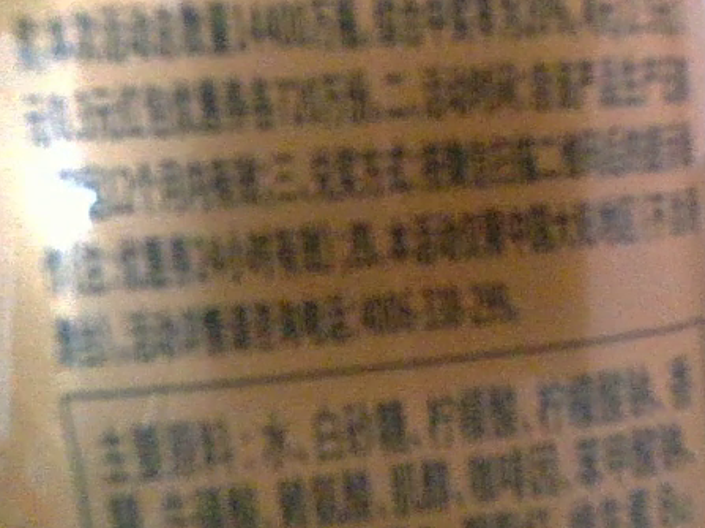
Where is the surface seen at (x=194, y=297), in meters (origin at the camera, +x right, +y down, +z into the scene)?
(-0.012, 0.002, 0.050)

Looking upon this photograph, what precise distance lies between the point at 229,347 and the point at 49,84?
0.024 meters

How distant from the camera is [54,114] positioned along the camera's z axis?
48 millimetres

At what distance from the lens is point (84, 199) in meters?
0.049

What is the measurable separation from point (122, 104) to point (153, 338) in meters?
0.018

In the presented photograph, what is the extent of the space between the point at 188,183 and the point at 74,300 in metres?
0.013

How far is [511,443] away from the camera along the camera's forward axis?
52 millimetres

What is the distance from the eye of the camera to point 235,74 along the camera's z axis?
1.86 inches

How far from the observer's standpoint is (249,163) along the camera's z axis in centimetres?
4.8

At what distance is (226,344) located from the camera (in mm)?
50

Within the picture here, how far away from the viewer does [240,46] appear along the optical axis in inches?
1.85

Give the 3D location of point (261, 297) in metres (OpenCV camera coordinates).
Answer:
(-0.007, 0.003, 0.050)

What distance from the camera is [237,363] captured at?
1.97 inches

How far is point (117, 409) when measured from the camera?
50mm

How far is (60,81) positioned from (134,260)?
1.5 centimetres

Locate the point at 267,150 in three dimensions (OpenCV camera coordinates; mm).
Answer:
(-7, -9, 48)
